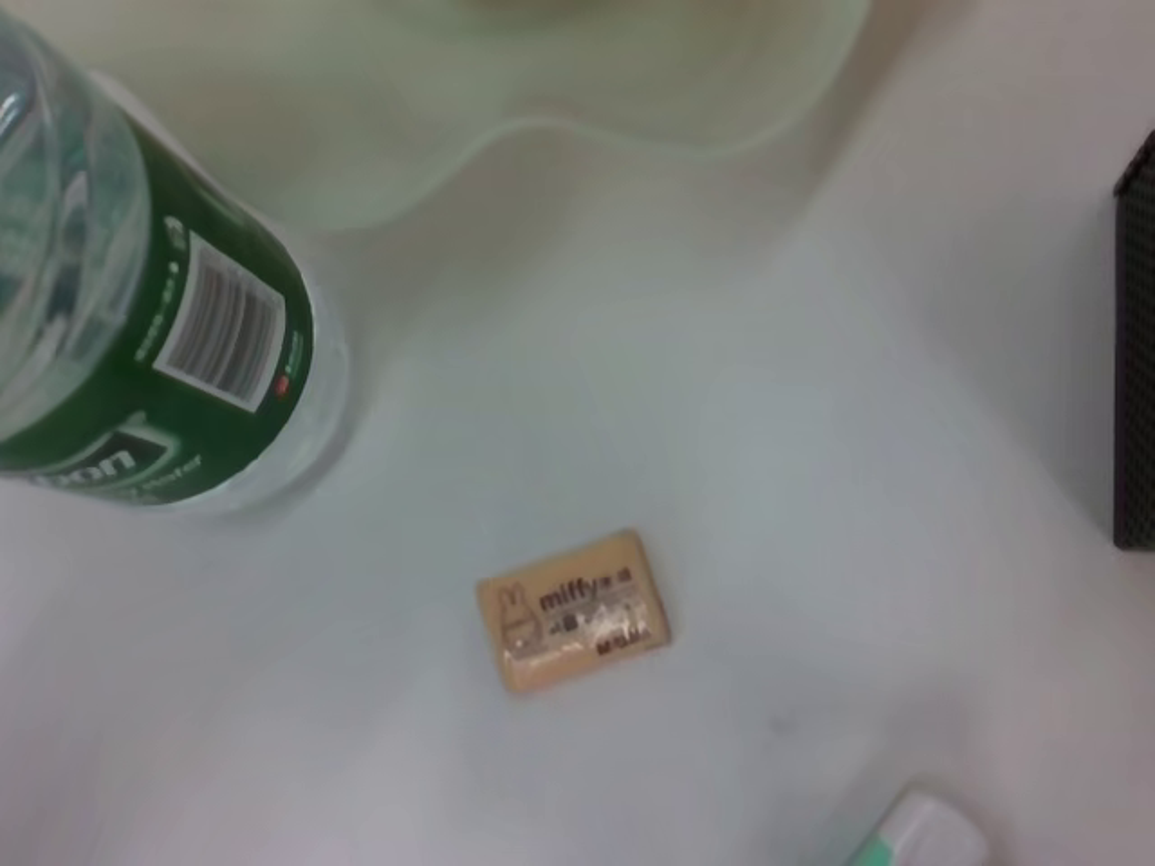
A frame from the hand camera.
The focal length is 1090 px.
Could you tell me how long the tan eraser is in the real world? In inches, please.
1.2 inches.
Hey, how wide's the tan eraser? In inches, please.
0.9 inches.
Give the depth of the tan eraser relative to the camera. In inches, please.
7.8 inches.
